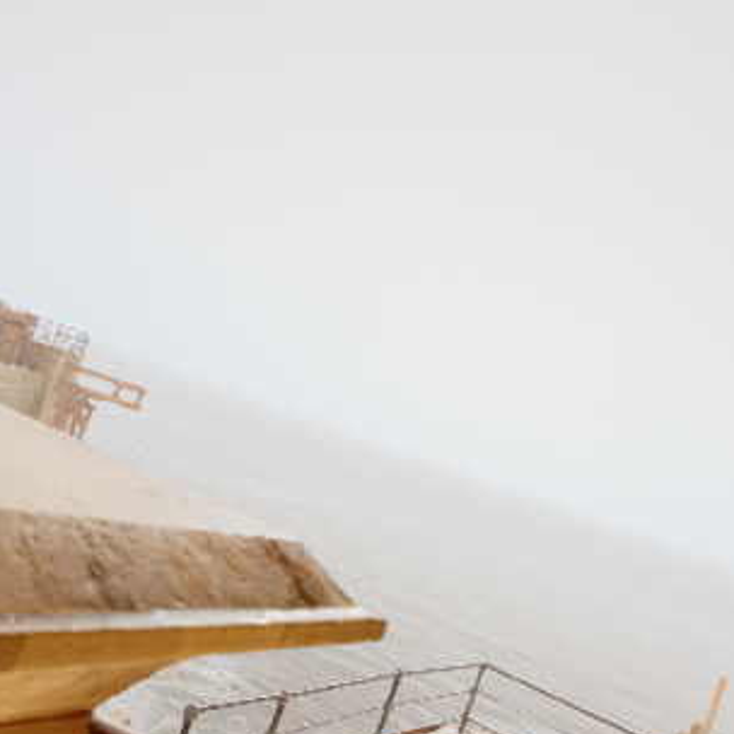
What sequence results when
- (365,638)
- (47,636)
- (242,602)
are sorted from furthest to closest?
(365,638)
(242,602)
(47,636)

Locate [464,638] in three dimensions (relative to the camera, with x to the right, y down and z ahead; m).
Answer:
(6.56, 17.66, 48.71)

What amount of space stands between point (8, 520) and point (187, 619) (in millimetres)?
120

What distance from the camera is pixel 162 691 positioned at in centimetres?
2563

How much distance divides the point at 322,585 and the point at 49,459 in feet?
0.79

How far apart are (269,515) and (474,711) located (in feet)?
140

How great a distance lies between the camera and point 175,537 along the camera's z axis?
0.55m

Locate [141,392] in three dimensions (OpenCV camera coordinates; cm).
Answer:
(-928, 124, 3533)

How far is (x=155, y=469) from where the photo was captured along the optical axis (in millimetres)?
81155

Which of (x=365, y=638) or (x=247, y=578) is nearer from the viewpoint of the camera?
(x=247, y=578)

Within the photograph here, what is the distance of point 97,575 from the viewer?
484 millimetres

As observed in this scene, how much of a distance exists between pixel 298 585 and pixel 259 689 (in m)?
31.3

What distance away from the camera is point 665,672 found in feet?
193

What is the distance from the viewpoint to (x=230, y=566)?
580 millimetres

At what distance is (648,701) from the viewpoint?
1846 inches

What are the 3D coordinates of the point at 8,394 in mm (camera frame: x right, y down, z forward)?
(-13052, 1196, 31818)

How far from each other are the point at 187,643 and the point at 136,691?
27.4 metres

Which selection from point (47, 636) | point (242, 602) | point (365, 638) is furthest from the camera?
point (365, 638)

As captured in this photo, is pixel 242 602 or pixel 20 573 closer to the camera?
pixel 20 573

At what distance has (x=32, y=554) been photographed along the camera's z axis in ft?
1.51

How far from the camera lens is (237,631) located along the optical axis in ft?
1.73

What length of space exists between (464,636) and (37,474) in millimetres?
52347
